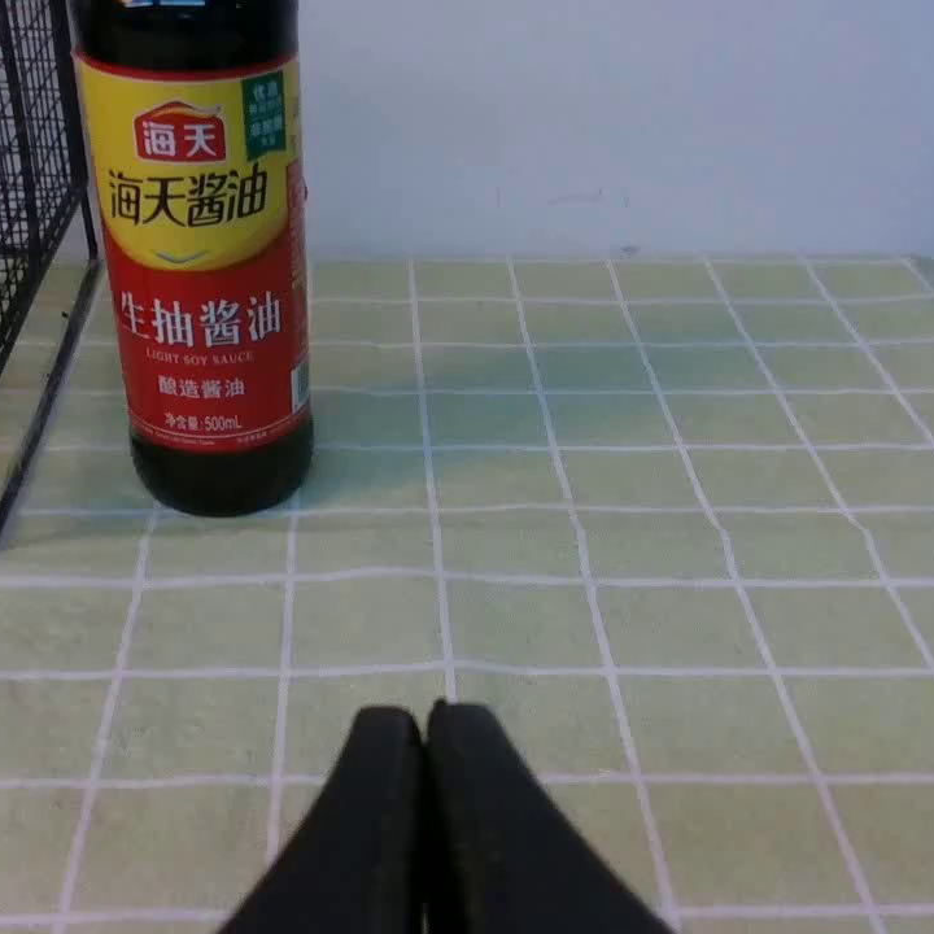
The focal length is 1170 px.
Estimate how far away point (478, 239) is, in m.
0.58
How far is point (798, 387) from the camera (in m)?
0.48
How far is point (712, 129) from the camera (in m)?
0.55
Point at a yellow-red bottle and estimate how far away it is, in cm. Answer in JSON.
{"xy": [210, 258], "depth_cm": 33.3}
